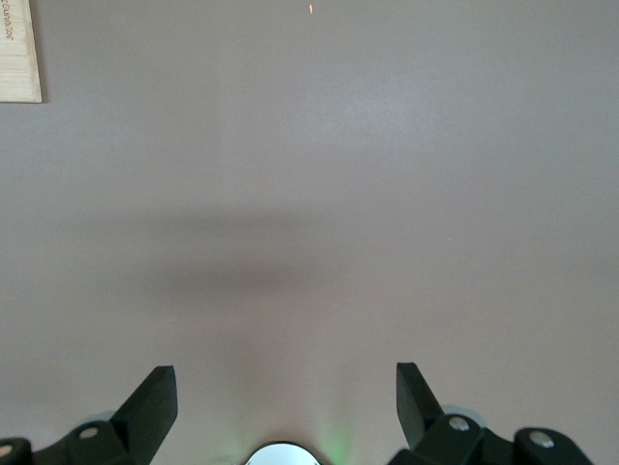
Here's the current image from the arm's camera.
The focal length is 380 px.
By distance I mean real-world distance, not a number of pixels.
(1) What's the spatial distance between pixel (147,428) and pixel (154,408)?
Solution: 7 millimetres
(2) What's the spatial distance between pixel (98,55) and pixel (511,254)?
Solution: 723 millimetres
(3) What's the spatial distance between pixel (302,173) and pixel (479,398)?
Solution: 509 millimetres
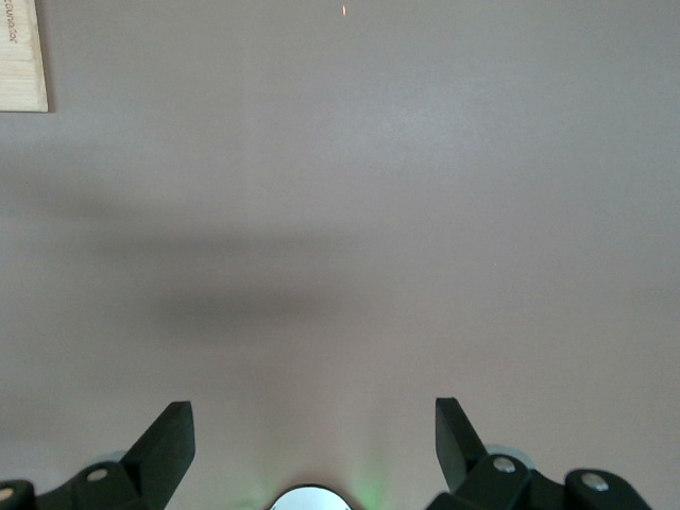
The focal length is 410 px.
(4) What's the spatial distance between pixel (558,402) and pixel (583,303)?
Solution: 167 millimetres
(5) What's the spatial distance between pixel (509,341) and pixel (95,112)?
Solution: 699 millimetres
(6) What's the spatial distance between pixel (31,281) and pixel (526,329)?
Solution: 768 millimetres
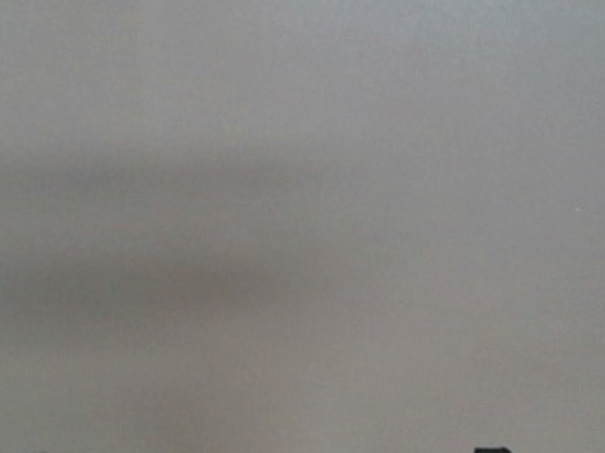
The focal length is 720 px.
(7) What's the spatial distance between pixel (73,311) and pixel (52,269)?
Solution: 42 millimetres
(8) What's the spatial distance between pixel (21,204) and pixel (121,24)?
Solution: 178 millimetres
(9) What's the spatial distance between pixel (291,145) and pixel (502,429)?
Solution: 324 millimetres
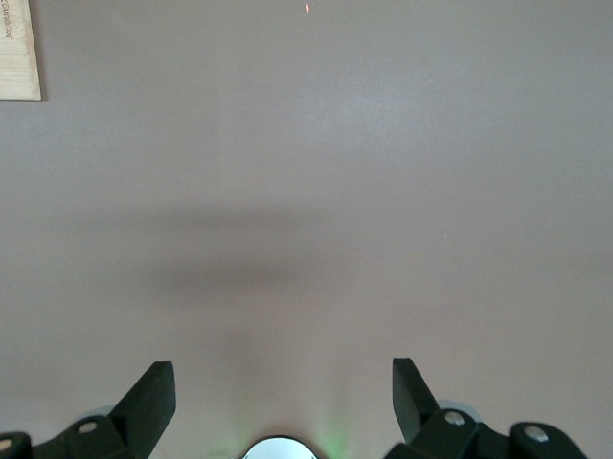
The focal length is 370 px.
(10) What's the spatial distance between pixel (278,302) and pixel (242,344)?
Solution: 103 millimetres
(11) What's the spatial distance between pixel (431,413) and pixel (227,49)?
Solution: 579 millimetres
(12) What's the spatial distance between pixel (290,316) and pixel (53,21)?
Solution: 593 millimetres
